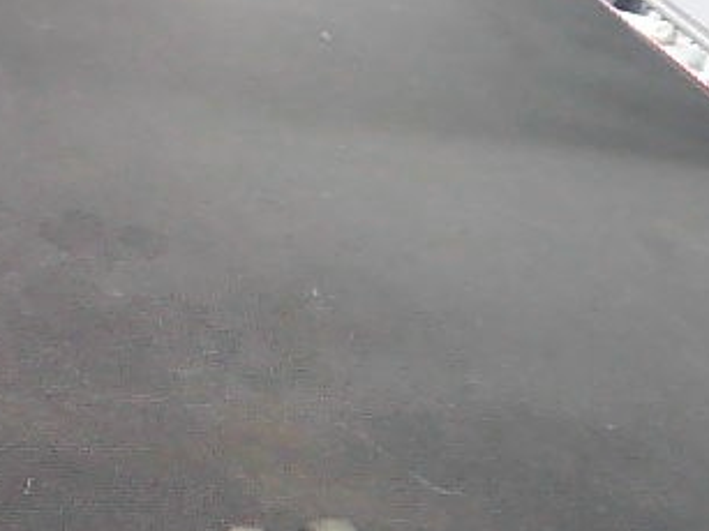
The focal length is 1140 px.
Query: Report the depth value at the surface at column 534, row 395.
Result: approximately 63.9 cm
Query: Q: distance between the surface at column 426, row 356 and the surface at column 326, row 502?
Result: approximately 15.0 cm
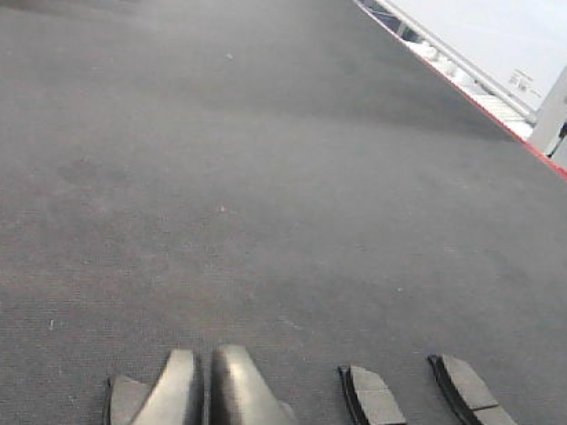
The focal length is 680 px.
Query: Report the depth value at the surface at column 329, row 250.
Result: approximately 66.0 cm
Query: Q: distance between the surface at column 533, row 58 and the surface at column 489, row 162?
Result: approximately 28.7 cm
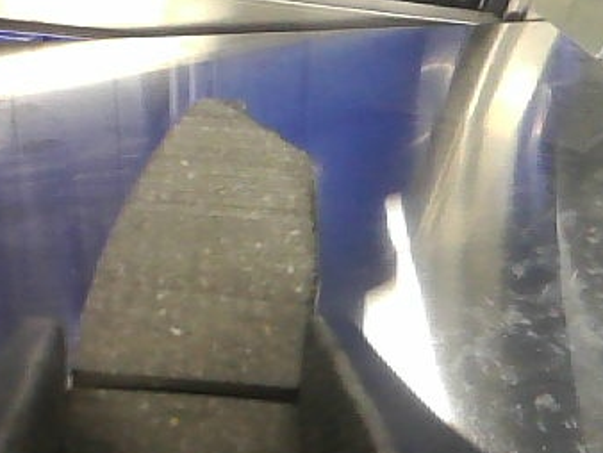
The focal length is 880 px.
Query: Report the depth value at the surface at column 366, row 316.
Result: approximately 46.0 cm
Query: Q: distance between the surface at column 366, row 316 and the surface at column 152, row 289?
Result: approximately 34.3 cm
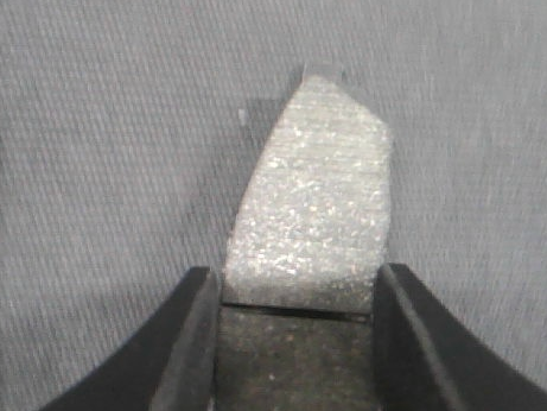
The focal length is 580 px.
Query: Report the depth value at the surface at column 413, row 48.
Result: approximately 15.7 cm
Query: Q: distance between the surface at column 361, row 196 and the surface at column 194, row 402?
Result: approximately 5.9 cm
